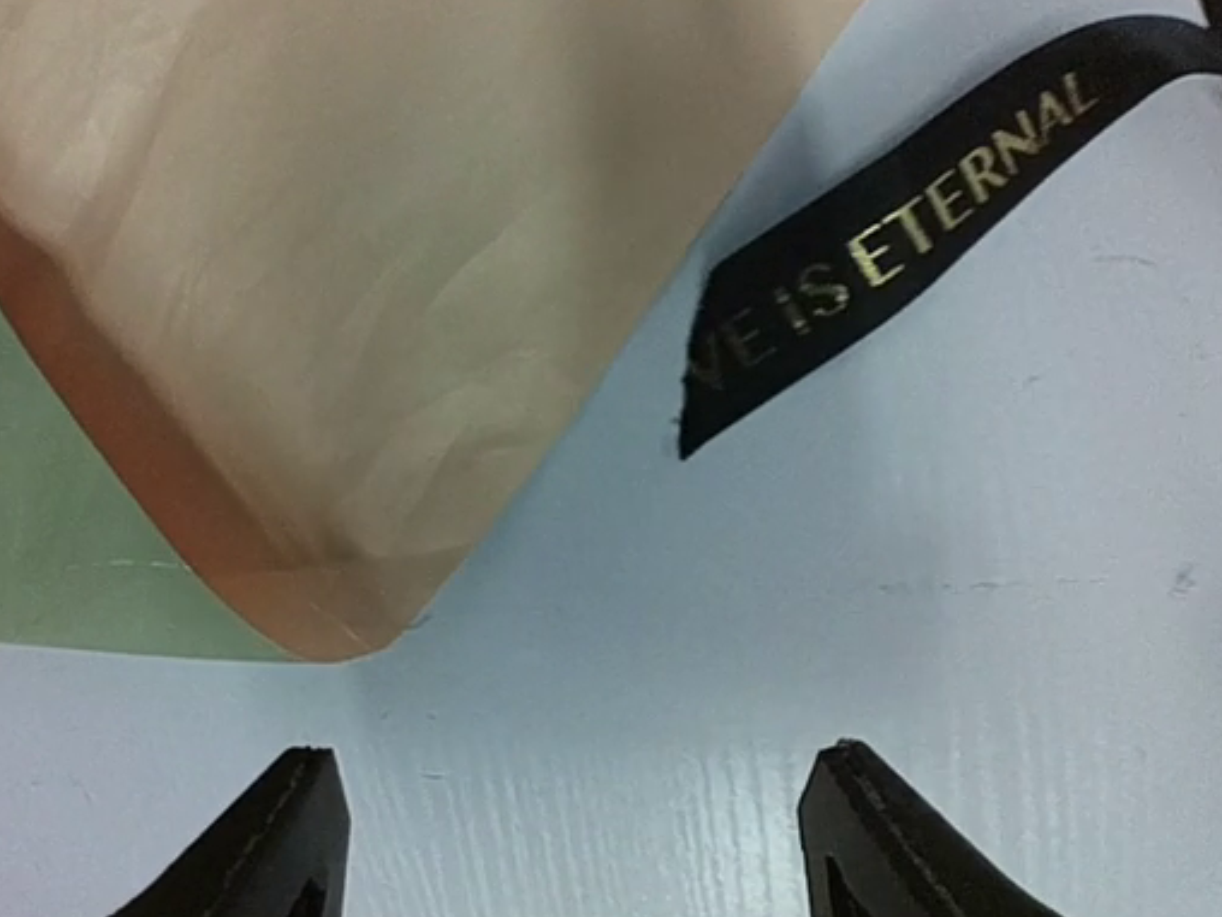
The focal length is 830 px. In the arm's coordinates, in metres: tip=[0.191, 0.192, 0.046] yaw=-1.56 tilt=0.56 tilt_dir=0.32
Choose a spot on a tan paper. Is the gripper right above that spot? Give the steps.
Tan paper: at (325, 119)
Where the gripper would land: (639, 669)
Offset right in the image: about -0.064 m
Offset up in the image: about 0.110 m
Image right, in the arm's axes = (cos(yaw), sin(yaw)) = (cos(-1.56), sin(-1.56)) = (0.011, -1.000)
Image up, in the arm's axes = (-sin(yaw), cos(yaw)) = (1.000, 0.011)
Move = offset right * image right + offset up * image up = -0.064 * (0.011, -1.000) + 0.110 * (1.000, 0.011) = (0.109, 0.065) m
Goal = tip + move = (0.191, 0.192) + (0.109, 0.065) = (0.300, 0.257) m
Distance to move = sqrt(0.109^2 + 0.065^2) = 0.127 m
Lined up (within 0.02 m)? 0.127 >= 0.02, so no
